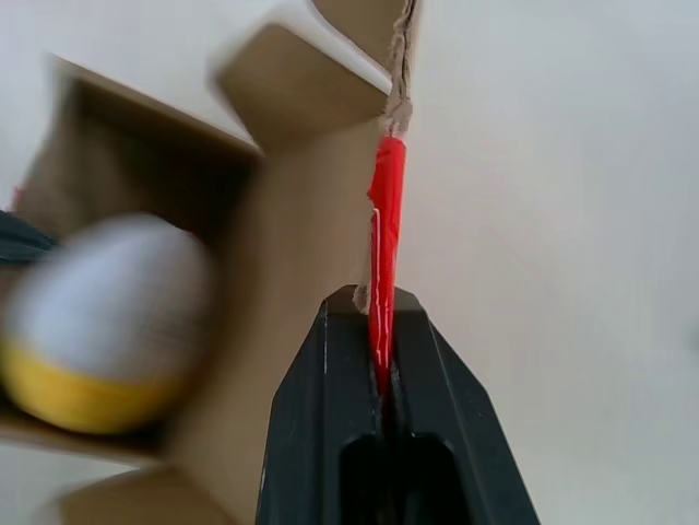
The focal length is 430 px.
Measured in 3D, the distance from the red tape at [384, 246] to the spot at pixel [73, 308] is 0.126 m.
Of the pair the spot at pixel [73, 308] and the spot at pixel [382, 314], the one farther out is the spot at pixel [73, 308].
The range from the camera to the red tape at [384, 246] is 0.068 m.
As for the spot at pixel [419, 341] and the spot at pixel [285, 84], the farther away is the spot at pixel [285, 84].
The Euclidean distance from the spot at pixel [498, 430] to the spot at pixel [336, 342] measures 0.025 m.
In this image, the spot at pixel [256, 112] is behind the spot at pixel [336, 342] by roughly 0.115 m.
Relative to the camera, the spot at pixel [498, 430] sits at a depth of 0.058 m.
